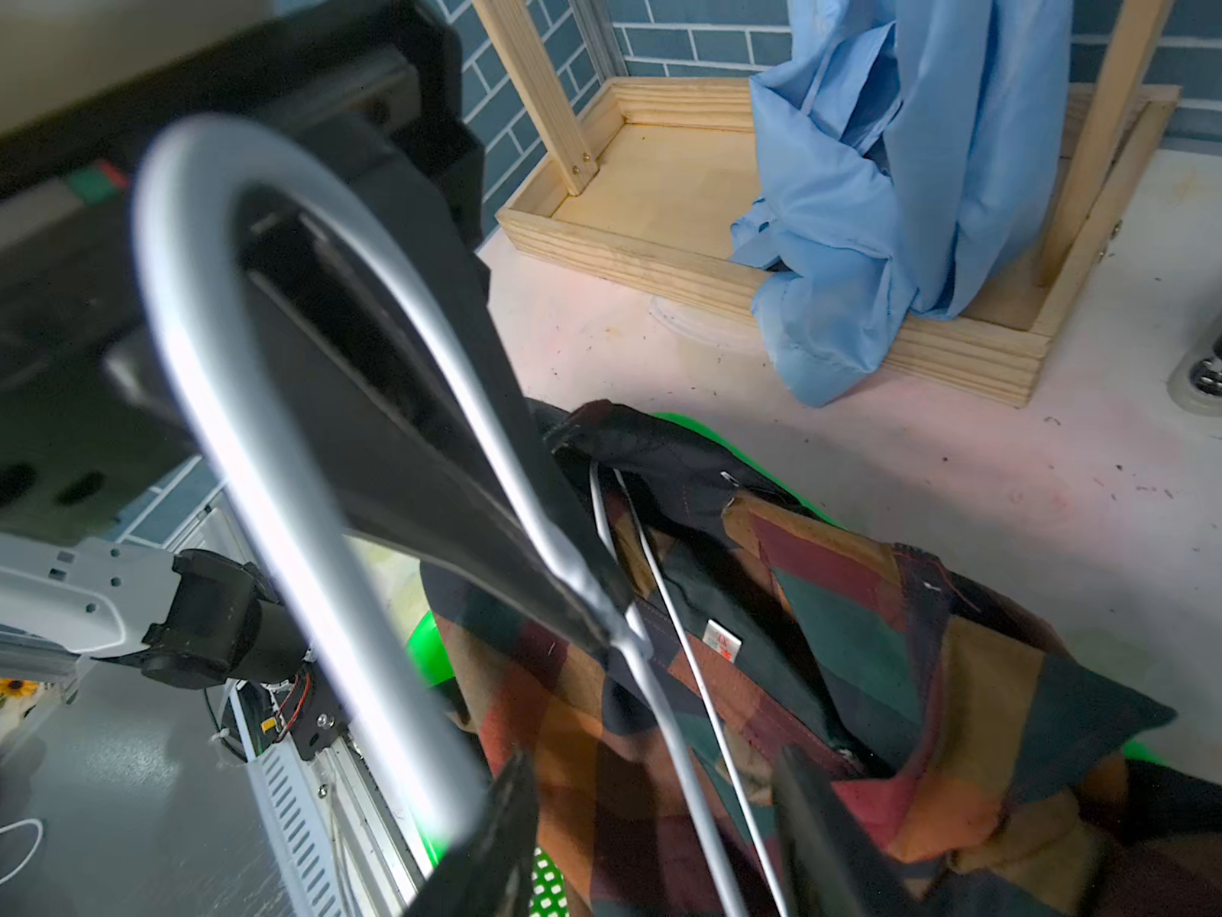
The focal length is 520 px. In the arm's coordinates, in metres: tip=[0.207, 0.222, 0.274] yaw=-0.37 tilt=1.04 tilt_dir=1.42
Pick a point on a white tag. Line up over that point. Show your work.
White tag: at (719, 638)
Where the gripper would land: (793, 795)
Error right in the picture: about -0.012 m
Error up in the picture: about 0.056 m
Picture right, in the arm's axes = (cos(yaw), sin(yaw)) = (cos(-0.37), sin(-0.37)) = (0.932, -0.362)
Picture up, in the arm's axes = (-sin(yaw), cos(yaw)) = (0.362, 0.932)
Move = error right * picture right + error up * picture up = -0.012 * (0.932, -0.362) + 0.056 * (0.362, 0.932) = (0.009, 0.057) m
New position = tip + move = (0.207, 0.222) + (0.009, 0.057) = (0.216, 0.279) m
Distance to move = sqrt(0.009^2 + 0.057^2) = 0.058 m
Already lined up (within 0.02 m)? 0.058 >= 0.02, so no
